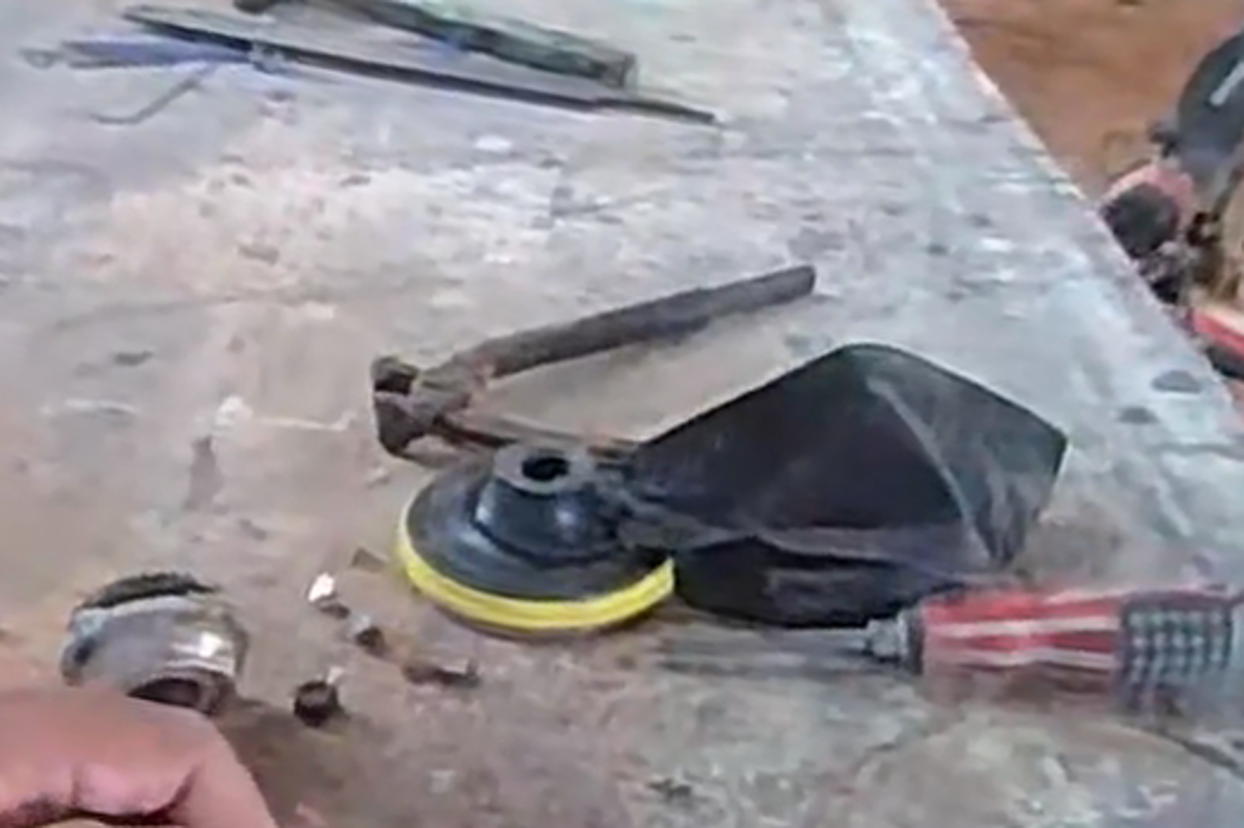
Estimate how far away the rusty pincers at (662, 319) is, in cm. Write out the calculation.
Opposite edges: (370, 383), (816, 284)
Real size ≈ 17.5 cm
Apparent size = sqrt((816 - 370)^2 + (383 - 284)^2) = 457 px
Focal length ≈ 1740 px
Depth = focal length * real size / apparent size = 1740 * 17.5 / 457 = 66.6 cm
